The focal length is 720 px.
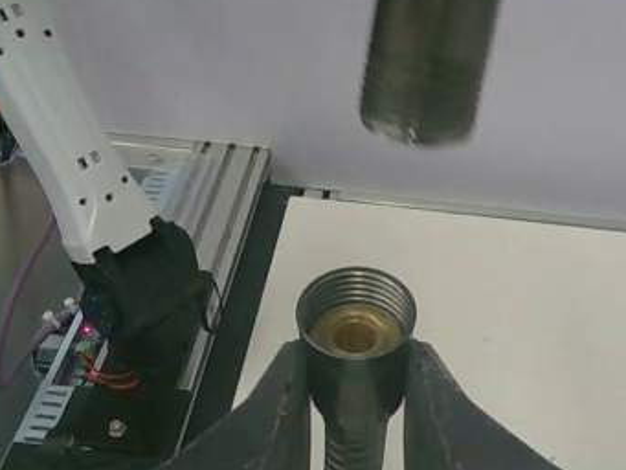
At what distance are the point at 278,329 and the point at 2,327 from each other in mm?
251

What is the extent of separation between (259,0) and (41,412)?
44.5 centimetres

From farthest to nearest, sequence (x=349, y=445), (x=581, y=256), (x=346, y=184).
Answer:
(x=346, y=184) → (x=581, y=256) → (x=349, y=445)

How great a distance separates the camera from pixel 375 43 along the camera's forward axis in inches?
4.39

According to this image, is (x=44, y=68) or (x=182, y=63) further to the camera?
(x=182, y=63)

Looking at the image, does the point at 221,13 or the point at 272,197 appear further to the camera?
the point at 272,197

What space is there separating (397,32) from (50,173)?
430 millimetres

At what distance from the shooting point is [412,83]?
0.357 feet

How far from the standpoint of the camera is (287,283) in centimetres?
71.3

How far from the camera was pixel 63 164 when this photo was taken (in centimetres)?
49.4

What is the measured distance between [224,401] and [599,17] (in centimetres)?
50.9

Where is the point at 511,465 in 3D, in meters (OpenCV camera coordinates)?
(0.024, 0.028, 0.083)

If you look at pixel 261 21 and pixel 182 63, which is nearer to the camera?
pixel 261 21

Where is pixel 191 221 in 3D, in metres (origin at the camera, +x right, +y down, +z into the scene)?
(-0.128, -0.014, 0.780)

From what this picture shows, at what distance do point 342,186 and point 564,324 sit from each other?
1.105 feet

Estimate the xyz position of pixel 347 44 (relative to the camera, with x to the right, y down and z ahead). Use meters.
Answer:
(0.038, -0.198, 0.762)

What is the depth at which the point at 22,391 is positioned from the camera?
0.622m

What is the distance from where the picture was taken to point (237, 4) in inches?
29.71

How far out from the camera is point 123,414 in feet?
1.935

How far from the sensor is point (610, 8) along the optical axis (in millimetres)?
682

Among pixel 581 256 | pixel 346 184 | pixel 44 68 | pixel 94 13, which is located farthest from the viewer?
pixel 346 184

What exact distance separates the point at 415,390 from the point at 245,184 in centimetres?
71.6

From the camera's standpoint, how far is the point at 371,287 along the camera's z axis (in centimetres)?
13.6
